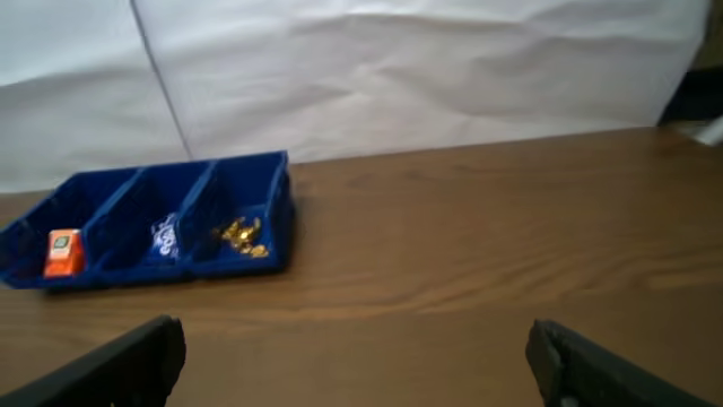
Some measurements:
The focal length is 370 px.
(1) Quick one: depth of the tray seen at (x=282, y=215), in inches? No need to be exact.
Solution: Looks like 17 in.
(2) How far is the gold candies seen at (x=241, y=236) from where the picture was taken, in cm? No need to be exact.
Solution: The depth is 47 cm.
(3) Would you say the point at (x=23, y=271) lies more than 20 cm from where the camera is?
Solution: Yes
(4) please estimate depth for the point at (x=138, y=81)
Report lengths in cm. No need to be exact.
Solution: Looks like 55 cm.
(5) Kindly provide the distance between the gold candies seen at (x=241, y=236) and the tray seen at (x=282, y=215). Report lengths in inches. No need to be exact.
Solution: Just about 3 in.
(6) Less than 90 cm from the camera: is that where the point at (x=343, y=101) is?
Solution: Yes
